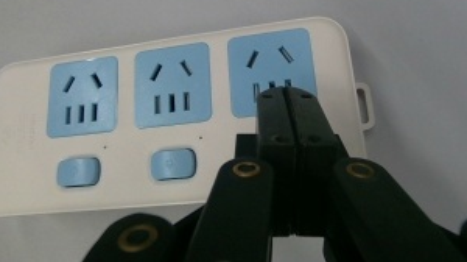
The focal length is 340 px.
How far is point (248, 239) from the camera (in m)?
0.052
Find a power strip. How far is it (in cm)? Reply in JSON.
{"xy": [117, 120], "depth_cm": 14.4}
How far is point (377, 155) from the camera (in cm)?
14.9
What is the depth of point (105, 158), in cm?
14.1
